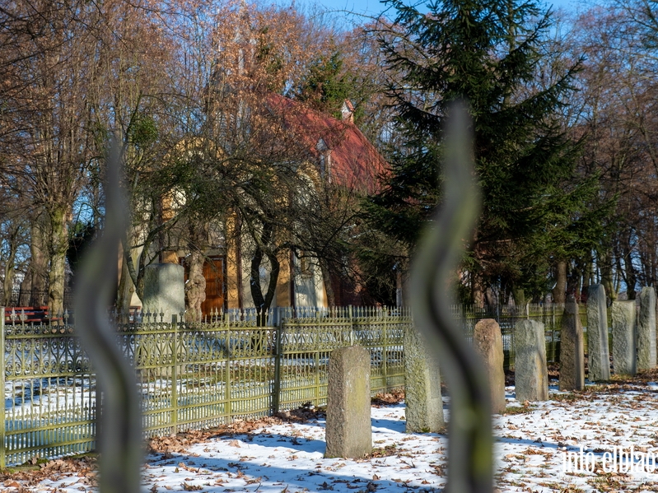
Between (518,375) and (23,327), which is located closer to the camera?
(23,327)

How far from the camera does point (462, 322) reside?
16.8m

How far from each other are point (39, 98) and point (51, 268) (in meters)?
6.91

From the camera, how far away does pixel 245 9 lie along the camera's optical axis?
24815 millimetres

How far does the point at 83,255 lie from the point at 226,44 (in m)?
23.1

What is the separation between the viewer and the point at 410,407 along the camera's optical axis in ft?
37.9

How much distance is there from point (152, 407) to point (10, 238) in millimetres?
30710

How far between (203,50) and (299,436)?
14.4 m

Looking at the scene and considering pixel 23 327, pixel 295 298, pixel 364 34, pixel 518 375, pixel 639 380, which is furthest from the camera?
pixel 295 298

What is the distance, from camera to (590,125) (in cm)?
3060

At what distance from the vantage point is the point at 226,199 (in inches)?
653

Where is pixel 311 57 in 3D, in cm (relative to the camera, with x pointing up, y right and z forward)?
(691, -63, 2676)

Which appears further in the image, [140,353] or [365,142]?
[365,142]

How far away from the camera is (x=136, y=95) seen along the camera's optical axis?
1850cm

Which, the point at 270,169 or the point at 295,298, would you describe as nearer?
the point at 270,169

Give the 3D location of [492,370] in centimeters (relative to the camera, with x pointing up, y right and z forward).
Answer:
(-210, 275, 1239)

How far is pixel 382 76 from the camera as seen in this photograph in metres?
25.0

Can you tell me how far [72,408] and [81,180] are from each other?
34.0ft

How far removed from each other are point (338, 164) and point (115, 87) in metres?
9.56

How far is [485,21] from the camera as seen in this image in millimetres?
18935

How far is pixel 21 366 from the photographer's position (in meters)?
9.22

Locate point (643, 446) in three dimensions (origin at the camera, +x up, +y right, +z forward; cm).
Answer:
(-265, 417, 976)

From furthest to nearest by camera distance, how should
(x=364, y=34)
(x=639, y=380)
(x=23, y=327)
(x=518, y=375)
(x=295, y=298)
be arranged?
(x=295, y=298) > (x=364, y=34) > (x=639, y=380) > (x=518, y=375) > (x=23, y=327)
